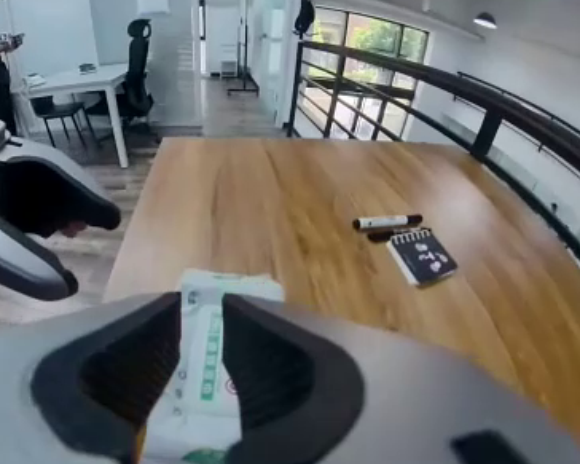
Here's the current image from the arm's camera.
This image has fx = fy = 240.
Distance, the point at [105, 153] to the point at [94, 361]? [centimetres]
244.4 cm.
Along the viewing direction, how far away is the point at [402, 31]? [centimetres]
480.4 cm.
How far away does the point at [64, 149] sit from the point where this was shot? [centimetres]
161.2 cm.
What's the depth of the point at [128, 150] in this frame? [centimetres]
181.3 cm.
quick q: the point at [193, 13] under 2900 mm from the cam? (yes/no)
Yes.
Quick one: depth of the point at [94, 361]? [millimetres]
47 mm.
